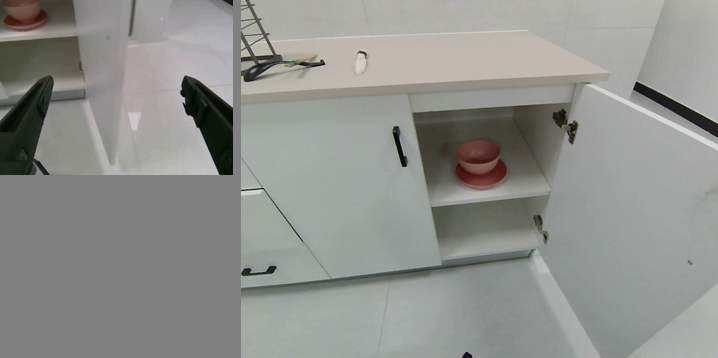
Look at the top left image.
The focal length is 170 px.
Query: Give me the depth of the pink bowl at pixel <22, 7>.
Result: 0.590 meters
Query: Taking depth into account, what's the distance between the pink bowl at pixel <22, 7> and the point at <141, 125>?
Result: 0.699 meters
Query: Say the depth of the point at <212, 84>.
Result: 1.039 meters
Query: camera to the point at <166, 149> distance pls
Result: 0.745 meters
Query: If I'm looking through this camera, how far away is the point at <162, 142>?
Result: 0.764 meters
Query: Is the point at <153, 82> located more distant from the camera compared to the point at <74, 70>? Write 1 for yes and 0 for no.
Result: 1
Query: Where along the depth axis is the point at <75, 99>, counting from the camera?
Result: 0.886 meters
